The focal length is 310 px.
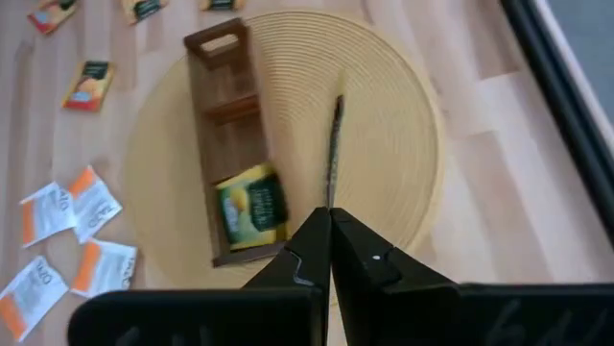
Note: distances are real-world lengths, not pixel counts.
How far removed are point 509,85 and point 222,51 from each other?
0.320 metres

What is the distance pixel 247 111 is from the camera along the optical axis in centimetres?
35.3

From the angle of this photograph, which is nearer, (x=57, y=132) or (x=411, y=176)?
(x=411, y=176)

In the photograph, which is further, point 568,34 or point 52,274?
point 52,274

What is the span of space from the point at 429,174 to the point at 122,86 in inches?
16.05

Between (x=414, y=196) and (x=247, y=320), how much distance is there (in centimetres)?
29.7

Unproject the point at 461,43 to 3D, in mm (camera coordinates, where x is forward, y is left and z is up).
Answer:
(337, -170, 141)

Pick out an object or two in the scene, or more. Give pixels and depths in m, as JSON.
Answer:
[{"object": "green-yellow sachet", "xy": [333, 154], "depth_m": 0.335}]

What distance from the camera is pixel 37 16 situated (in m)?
0.486

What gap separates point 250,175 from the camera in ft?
0.973

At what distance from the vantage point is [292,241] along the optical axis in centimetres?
7.8

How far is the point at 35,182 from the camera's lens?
41.0 centimetres

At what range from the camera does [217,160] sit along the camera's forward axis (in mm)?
335

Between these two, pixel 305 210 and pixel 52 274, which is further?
pixel 52 274

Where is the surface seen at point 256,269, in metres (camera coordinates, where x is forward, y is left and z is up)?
(0.322, 0.052, -0.100)

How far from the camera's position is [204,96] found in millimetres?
356

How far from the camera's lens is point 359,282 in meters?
0.073

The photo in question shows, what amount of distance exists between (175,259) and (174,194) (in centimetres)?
7.4
